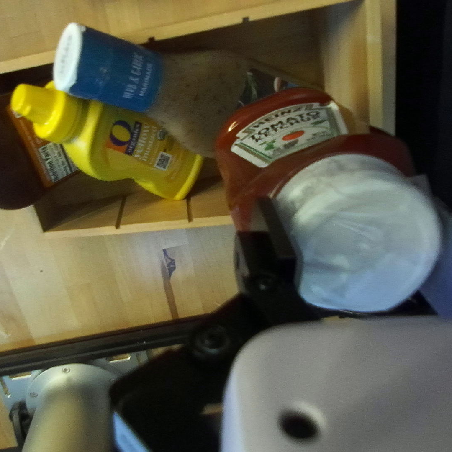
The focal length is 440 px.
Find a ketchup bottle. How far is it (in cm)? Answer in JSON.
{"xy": [357, 215], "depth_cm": 13.8}
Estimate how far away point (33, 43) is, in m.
0.38
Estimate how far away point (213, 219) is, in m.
0.34
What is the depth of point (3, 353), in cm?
50.8
